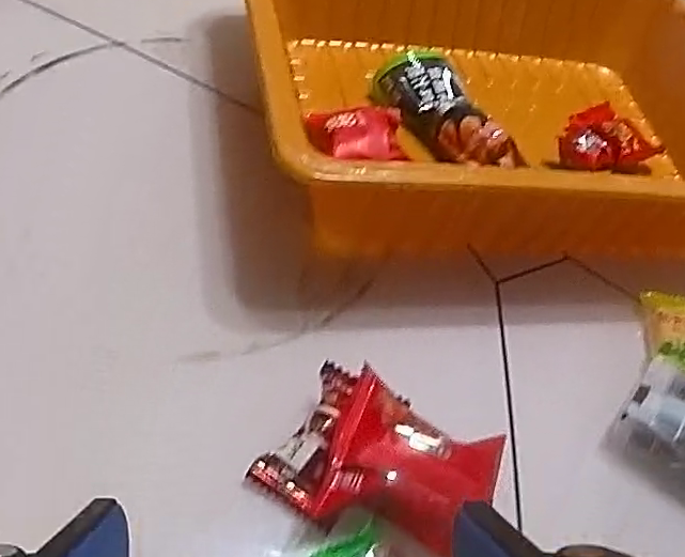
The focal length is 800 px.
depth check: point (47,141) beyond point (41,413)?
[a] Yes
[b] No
[a]
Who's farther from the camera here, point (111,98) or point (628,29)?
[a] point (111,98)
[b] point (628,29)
[b]
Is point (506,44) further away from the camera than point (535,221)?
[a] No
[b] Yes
[b]
